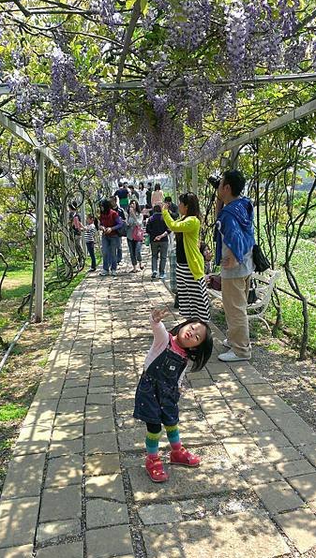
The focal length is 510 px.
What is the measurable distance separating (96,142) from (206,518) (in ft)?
24.0

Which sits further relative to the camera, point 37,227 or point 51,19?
point 37,227

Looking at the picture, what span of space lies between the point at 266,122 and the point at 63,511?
4.40m

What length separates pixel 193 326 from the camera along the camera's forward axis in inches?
98.2

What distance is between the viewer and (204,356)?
2531mm

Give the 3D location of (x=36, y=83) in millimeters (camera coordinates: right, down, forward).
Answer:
(-995, -1596, 4172)

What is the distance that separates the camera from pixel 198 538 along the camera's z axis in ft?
7.05

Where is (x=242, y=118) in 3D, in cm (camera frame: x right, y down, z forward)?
(89, -170, 540)

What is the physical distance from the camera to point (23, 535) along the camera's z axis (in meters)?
2.18

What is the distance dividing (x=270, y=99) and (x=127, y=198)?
953cm

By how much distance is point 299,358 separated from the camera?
14.5 feet

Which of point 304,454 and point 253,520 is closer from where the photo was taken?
point 253,520

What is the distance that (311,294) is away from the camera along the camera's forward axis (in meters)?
7.49

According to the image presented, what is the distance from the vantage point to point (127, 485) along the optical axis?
2555 millimetres

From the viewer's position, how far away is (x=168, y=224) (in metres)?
4.58

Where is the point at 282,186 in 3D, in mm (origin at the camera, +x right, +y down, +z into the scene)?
(1494, -1106, 6121)

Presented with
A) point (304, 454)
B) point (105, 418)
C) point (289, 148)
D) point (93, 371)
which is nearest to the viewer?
point (304, 454)

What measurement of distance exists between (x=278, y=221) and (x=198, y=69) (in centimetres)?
320

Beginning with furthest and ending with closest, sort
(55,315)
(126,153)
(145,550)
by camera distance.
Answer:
(126,153)
(55,315)
(145,550)

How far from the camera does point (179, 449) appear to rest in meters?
2.72

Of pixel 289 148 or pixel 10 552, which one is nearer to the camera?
pixel 10 552

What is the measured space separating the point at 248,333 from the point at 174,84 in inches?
83.0

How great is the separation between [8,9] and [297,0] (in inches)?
75.5
